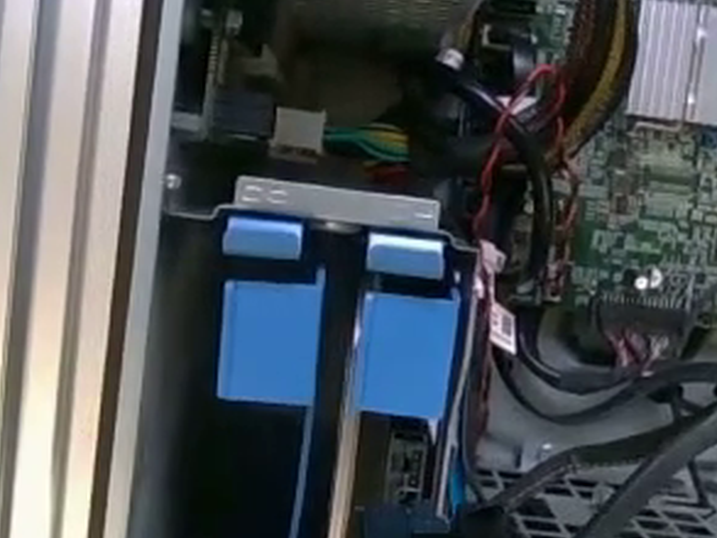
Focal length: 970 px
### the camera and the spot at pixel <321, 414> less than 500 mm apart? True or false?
true

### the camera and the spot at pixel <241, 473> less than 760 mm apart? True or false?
true

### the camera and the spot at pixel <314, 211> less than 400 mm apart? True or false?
true

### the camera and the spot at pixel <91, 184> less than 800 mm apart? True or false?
true

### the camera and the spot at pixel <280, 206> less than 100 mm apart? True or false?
false

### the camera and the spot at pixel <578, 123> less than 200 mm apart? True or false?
false

